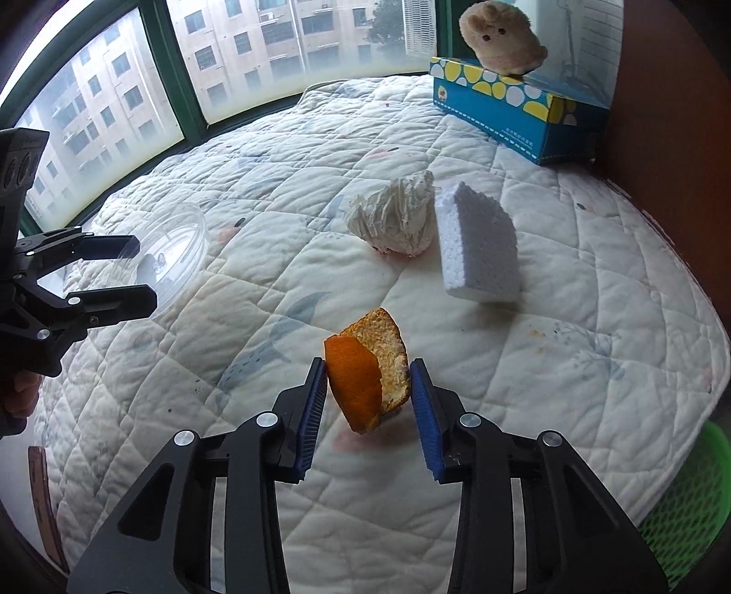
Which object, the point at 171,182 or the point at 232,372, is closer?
the point at 232,372

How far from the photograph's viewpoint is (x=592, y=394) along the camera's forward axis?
0.381 feet

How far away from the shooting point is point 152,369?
0.162 meters

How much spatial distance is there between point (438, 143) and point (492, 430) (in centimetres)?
30.8

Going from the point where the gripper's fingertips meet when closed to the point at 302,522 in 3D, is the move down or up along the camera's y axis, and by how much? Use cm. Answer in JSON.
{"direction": "down", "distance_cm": 7.6}

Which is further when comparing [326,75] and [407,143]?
[326,75]

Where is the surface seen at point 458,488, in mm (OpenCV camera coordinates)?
(43, 92, 106)

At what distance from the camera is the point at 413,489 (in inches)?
4.30

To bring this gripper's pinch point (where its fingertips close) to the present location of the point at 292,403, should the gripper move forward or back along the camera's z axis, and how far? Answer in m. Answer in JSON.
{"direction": "back", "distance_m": 0.042}

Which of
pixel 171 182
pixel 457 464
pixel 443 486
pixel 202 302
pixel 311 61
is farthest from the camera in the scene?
pixel 311 61

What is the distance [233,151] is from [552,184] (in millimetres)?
437

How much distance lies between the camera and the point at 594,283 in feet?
0.514

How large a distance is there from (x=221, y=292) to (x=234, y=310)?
0.99 inches

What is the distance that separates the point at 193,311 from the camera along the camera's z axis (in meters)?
0.189

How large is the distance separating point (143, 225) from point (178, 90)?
312mm

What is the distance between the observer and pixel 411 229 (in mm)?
162

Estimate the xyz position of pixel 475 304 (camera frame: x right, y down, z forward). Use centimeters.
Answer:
(6.6, 0.6, 16.3)

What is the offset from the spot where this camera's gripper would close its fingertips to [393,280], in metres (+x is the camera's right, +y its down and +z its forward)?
(0.016, -0.046, 0.053)

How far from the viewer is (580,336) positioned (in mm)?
138

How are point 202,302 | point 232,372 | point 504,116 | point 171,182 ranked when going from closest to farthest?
point 232,372 → point 202,302 → point 504,116 → point 171,182

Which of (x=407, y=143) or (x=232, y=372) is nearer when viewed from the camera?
(x=232, y=372)

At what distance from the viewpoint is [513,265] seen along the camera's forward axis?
0.154 m

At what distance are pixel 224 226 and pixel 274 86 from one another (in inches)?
16.96

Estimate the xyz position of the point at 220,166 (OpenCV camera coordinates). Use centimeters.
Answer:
(-21.4, -18.8, 33.9)

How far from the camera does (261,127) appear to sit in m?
0.411

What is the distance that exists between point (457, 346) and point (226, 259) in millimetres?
191

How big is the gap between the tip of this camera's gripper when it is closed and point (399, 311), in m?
0.050
